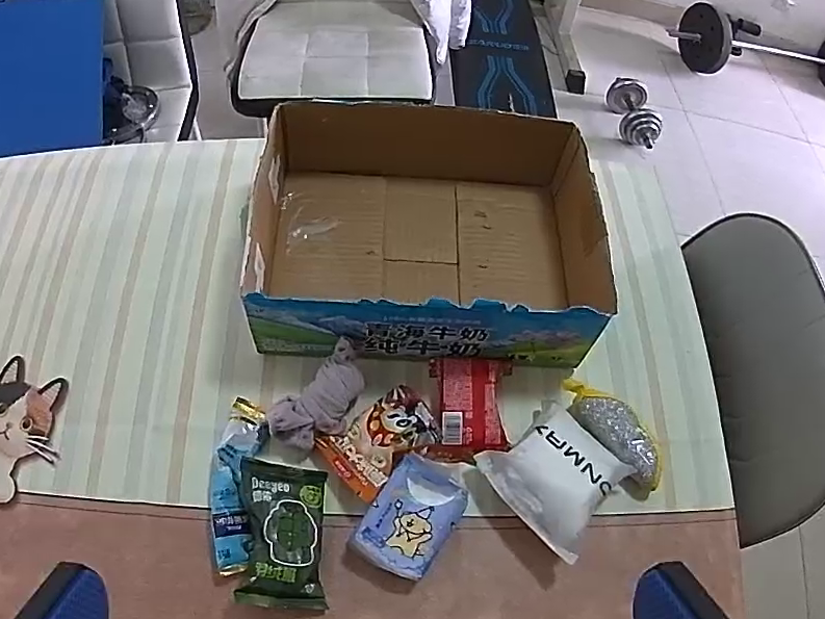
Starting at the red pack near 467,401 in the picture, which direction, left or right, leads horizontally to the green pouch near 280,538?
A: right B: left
B
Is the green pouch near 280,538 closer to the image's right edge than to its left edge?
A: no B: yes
A
